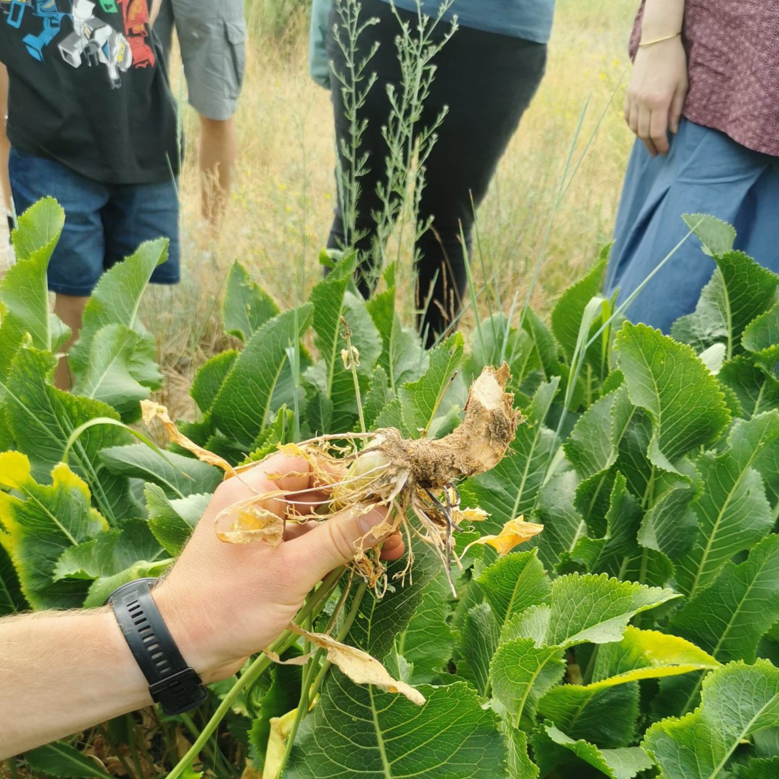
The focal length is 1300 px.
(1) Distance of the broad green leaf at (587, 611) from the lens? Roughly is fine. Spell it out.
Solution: Seventy-nine centimetres.
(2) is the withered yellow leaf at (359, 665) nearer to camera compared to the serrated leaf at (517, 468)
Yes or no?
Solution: Yes.
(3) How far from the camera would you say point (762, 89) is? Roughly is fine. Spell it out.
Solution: One hundred thirty-one centimetres.
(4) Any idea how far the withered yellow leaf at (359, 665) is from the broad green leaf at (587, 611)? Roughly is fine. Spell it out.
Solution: Fourteen centimetres.
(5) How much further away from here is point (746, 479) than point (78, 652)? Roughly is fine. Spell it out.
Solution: Twelve centimetres.
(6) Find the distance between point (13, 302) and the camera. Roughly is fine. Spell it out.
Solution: One hundred nine centimetres.
